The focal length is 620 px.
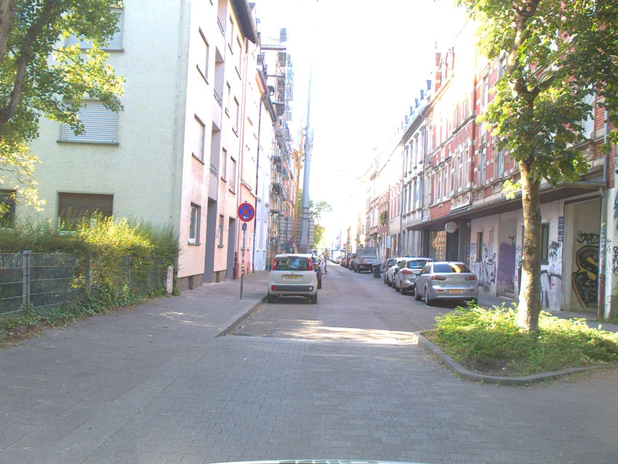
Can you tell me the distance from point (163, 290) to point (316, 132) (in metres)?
37.0

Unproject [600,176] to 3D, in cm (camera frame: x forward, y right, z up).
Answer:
(1760, 814, 147)

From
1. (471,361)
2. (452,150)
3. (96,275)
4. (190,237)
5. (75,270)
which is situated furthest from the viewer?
(452,150)

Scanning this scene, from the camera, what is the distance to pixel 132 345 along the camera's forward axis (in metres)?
9.18

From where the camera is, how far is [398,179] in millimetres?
64341

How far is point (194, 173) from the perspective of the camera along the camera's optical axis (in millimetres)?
20420

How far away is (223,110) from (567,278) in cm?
1471

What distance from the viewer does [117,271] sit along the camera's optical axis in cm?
1339

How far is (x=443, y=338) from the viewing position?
10.7 m

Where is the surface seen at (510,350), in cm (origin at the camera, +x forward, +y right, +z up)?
(948, 303, -169)

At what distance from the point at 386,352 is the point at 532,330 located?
98.9 inches

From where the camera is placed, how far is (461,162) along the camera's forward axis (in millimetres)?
34546

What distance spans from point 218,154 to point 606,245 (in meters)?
15.1

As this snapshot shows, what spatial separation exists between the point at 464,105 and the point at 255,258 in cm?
1672

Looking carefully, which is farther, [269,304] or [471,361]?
[269,304]

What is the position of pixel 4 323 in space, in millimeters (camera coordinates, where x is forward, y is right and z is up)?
(8597, -4231, -1215)

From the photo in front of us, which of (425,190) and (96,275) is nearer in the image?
(96,275)

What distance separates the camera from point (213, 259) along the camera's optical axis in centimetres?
2571

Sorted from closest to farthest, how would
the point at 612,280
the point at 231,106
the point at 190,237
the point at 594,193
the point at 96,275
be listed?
the point at 96,275
the point at 612,280
the point at 594,193
the point at 190,237
the point at 231,106

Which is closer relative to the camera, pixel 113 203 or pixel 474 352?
pixel 474 352

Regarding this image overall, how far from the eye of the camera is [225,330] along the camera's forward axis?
11.8m

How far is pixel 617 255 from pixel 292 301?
9.60 metres

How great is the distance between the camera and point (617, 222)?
1669 centimetres
